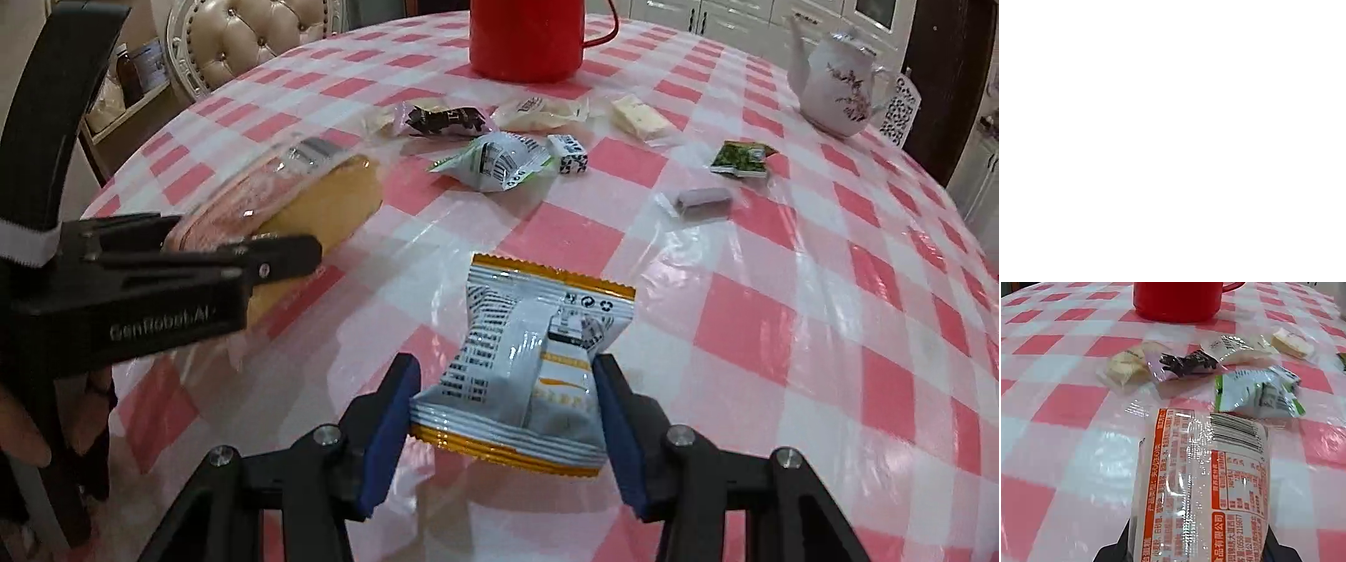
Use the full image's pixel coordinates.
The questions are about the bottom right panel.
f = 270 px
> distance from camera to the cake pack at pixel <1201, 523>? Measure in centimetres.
Approx. 7.8 cm
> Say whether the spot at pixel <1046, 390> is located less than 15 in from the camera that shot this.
Yep
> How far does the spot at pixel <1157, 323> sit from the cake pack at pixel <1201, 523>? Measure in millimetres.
Approx. 332 mm
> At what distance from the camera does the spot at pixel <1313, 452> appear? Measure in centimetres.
Approx. 19.0 cm
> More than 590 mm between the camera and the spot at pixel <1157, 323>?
Nope
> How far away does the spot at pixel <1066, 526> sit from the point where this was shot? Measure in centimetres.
Approx. 14.1 cm
